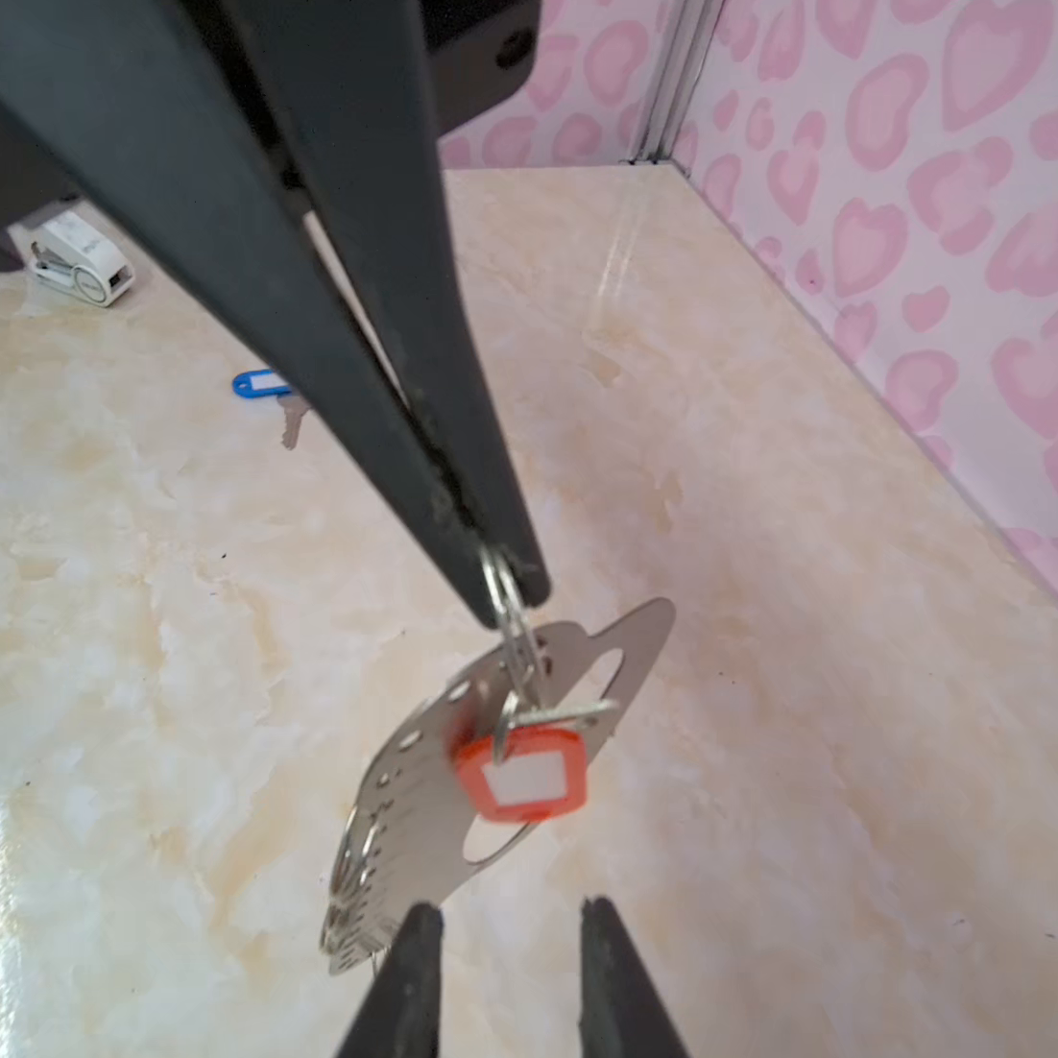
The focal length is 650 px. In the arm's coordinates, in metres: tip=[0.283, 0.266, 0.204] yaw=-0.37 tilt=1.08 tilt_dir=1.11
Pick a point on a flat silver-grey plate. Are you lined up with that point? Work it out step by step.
Flat silver-grey plate: at (431, 787)
Going straight down, the gripper lands at: (422, 1008)
Gap right in the image ~ -0.011 m
Gap up in the image ~ 0.025 m
Image right, in the arm's axes = (cos(yaw), sin(yaw)) = (cos(-0.37), sin(-0.37)) = (0.932, -0.362)
Image up, in the arm's axes = (-sin(yaw), cos(yaw)) = (0.362, 0.932)
Move = gap right * image right + gap up * image up = -0.011 * (0.932, -0.362) + 0.025 * (0.362, 0.932) = (-0.001, 0.027) m
New position = tip + move = (0.283, 0.266) + (-0.001, 0.027) = (0.282, 0.293) m
Length of the move = sqrt((-0.001)**2 + 0.027**2) = 0.027 m
Lined up (within 0.02 m)? 0.027 >= 0.02, so no
